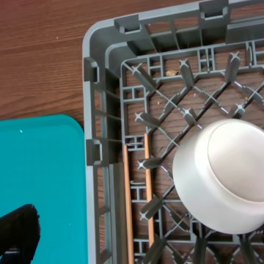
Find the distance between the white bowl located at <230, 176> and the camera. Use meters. 0.204
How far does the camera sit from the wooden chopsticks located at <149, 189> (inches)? 12.3
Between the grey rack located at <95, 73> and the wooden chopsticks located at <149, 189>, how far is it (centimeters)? 16.2
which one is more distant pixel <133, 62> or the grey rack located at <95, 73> pixel <133, 62>
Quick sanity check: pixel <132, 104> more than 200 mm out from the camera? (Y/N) Y
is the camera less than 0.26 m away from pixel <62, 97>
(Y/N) N
